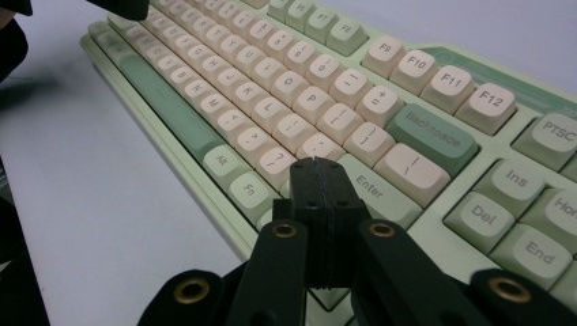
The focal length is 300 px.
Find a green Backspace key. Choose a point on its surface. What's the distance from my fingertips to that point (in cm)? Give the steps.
Where the fingertips would meet: pixel (311, 180), depth ≈ 11.2 cm
Green Backspace key: pixel (432, 135), depth ≈ 12.7 cm
Ahead = object depth - fingertip depth = 12.7 - 11.2 = 1.5 cm
Right of the fingertips ≈ 5.3 cm
Down from the fingertips ≈ -1.8 cm
Straight-line distance = √(ahead² + right² + down²) = √(1.5² + 5.3² + (-1.8)²) = 5.8 cm
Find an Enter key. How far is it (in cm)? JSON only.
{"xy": [370, 188], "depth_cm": 12.5}
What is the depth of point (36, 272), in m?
0.166
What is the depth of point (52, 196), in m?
0.193
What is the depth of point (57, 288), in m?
0.158
